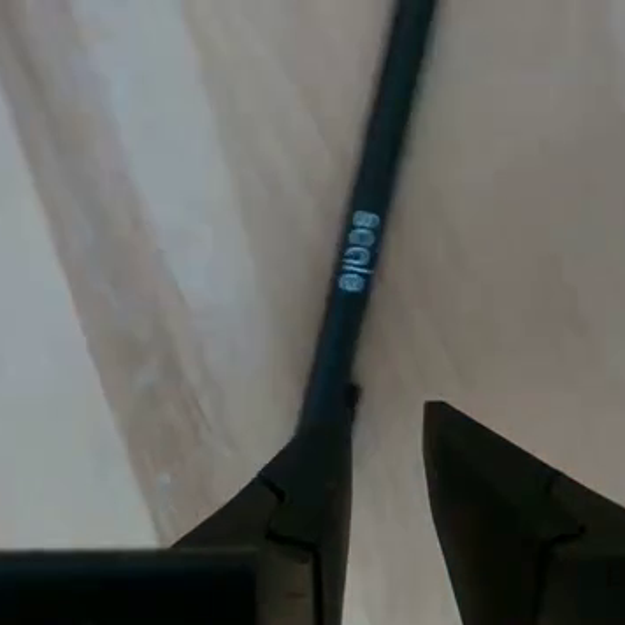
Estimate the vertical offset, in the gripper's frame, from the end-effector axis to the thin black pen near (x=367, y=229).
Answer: up by 3 cm
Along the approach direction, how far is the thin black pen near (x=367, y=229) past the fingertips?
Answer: about 4 cm
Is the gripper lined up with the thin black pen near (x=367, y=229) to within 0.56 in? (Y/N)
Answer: N
